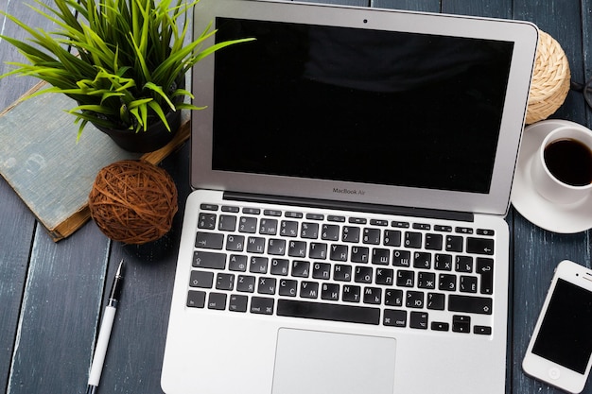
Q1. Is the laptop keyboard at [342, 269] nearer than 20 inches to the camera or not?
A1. nope

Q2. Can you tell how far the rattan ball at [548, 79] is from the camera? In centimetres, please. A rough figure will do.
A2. 91 centimetres

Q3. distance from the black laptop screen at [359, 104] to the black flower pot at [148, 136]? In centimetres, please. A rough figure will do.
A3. 19 centimetres

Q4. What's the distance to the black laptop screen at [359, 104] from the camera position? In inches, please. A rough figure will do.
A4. 35 inches

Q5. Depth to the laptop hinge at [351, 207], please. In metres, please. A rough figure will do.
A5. 0.92 metres

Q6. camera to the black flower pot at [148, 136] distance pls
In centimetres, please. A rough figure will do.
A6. 88 centimetres

